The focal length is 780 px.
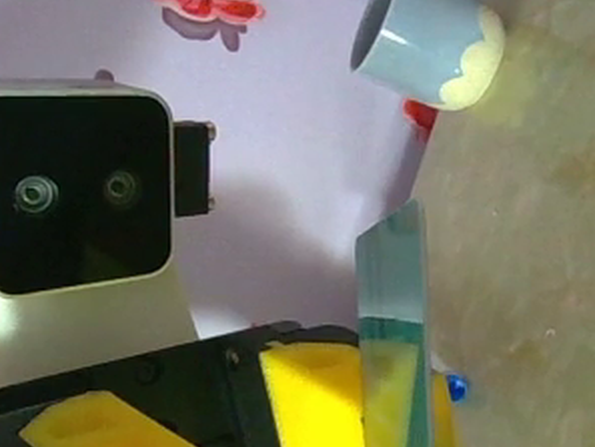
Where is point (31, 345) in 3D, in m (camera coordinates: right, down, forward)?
(-0.061, 0.029, 0.190)

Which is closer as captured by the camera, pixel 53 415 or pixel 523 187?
pixel 53 415

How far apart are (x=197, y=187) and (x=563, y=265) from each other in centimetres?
26.2

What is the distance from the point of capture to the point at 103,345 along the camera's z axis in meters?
0.196

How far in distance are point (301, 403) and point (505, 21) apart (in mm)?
502

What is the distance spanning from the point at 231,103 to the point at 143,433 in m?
0.638

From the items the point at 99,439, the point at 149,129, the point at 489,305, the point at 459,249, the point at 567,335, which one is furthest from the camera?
the point at 459,249

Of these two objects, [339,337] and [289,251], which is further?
[289,251]

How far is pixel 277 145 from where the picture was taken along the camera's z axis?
30.26 inches

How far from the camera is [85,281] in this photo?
18.0cm

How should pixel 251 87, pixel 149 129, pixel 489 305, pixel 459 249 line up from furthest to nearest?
pixel 251 87 → pixel 459 249 → pixel 489 305 → pixel 149 129

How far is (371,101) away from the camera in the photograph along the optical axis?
0.782 m

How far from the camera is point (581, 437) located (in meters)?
0.331

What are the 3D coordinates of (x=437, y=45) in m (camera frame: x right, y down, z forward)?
(0.101, -0.127, 0.567)

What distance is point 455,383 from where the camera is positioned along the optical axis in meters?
0.458

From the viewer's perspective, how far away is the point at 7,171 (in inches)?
6.54

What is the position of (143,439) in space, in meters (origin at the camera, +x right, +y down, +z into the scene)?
(-0.026, 0.038, 0.137)

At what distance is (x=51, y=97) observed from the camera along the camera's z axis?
0.169m

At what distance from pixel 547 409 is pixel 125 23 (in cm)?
53.4

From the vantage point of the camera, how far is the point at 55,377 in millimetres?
175

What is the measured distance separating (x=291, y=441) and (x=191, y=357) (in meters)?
0.036

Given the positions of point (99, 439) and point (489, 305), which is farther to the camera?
point (489, 305)

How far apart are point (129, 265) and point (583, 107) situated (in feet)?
1.080
